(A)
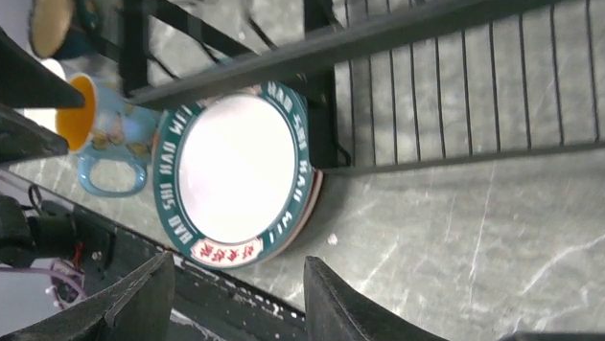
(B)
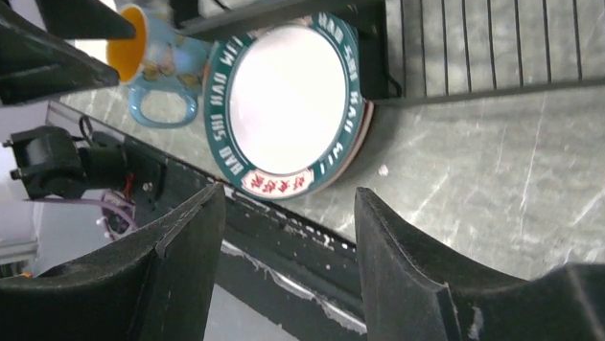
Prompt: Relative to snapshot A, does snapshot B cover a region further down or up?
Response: Down

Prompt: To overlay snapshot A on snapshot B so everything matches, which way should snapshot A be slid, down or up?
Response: Up

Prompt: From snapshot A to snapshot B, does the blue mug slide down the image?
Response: No

